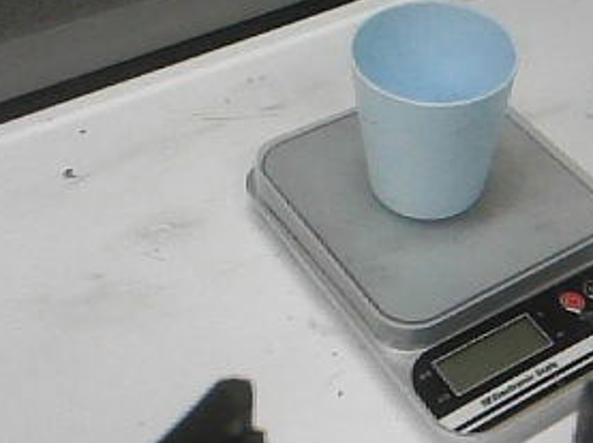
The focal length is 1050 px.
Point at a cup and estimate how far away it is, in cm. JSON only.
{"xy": [435, 63], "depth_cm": 50.1}
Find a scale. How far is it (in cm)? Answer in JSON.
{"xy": [521, 298], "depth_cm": 49.0}
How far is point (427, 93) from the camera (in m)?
0.509
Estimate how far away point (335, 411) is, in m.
0.468
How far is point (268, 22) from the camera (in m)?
0.680
